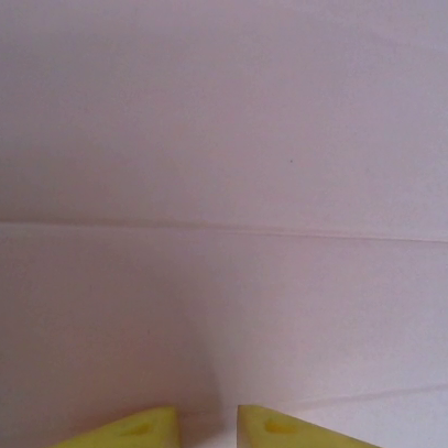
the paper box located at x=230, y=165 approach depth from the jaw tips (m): 0.02
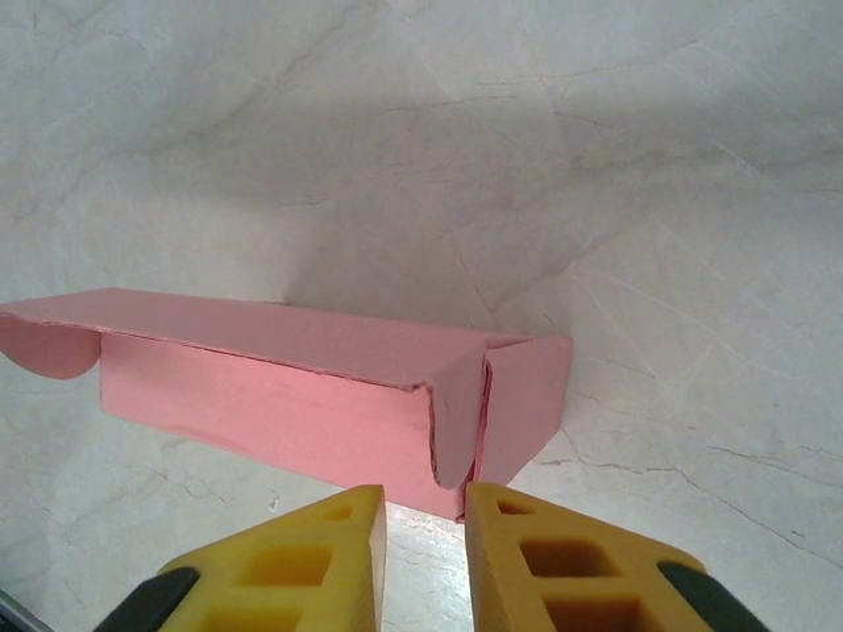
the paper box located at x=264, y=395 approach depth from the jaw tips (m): 0.06
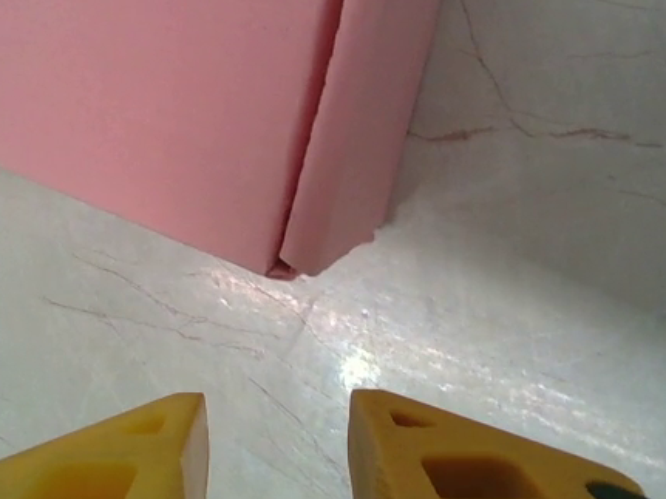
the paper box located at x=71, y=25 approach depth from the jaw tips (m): 0.04
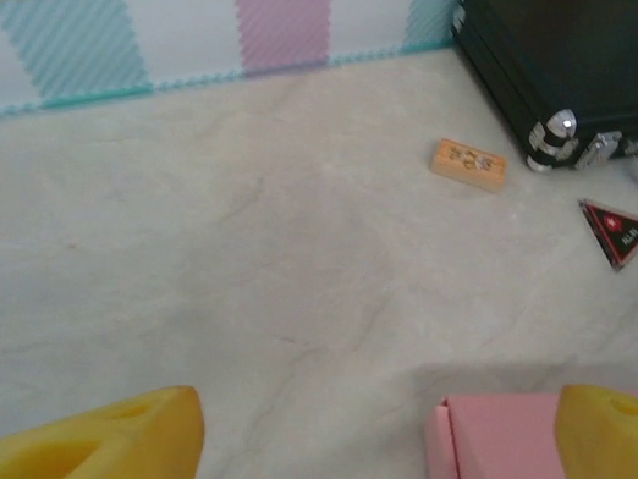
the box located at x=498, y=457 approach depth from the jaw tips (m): 0.09
